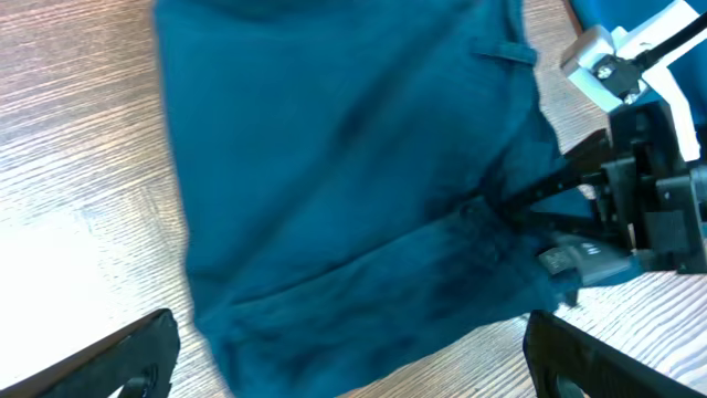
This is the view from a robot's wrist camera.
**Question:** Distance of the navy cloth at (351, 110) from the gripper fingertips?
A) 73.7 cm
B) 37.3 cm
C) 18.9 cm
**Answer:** C

